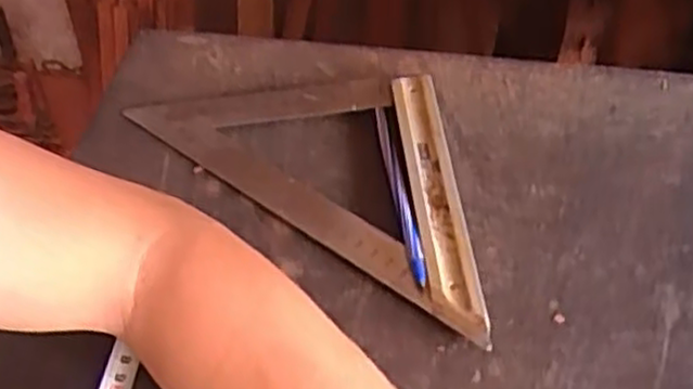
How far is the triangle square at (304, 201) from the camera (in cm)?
47.6
